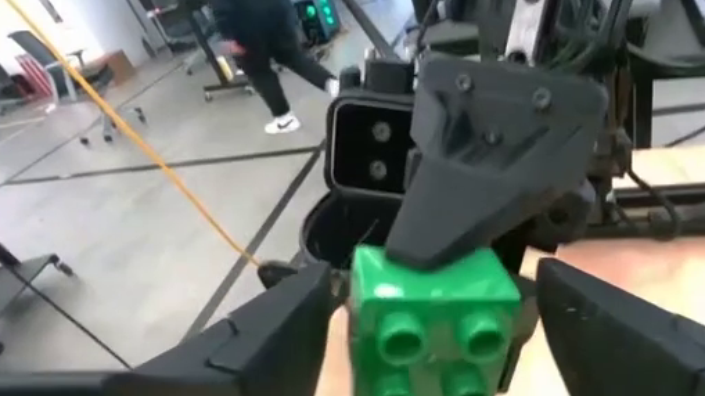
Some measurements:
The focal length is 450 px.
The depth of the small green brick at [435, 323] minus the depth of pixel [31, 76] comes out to -17.0 feet.
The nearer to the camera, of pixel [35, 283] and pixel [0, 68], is pixel [35, 283].
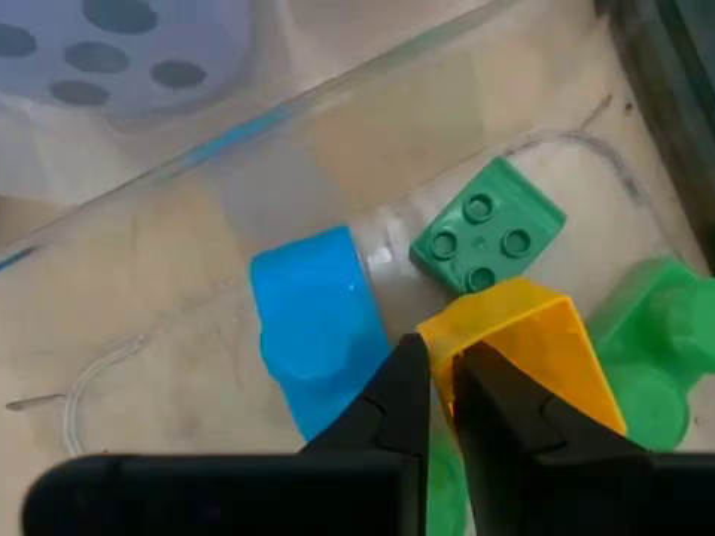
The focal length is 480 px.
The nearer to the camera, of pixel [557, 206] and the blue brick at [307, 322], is the blue brick at [307, 322].
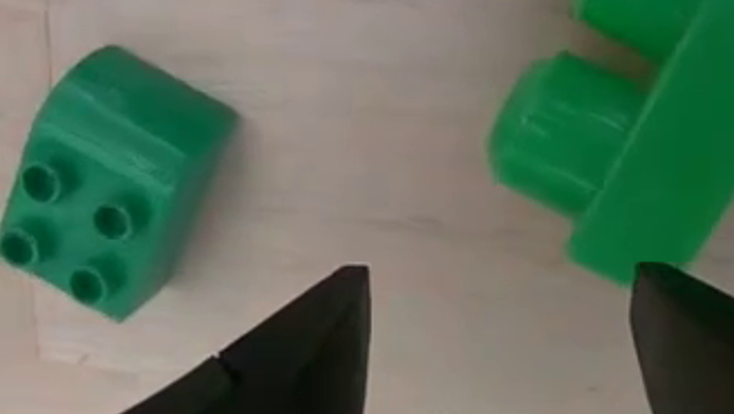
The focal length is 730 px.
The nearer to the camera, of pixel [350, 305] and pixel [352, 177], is pixel [350, 305].
